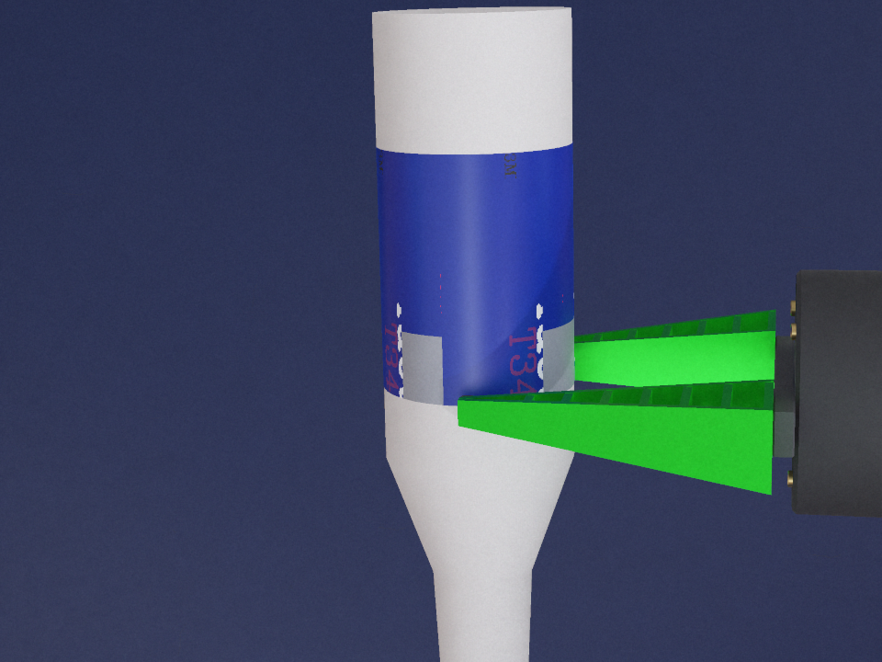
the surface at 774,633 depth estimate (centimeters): 128
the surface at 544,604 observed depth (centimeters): 130
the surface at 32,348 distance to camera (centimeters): 147
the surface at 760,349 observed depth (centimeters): 54
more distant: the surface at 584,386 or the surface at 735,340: surface at 584,386
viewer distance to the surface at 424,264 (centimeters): 49
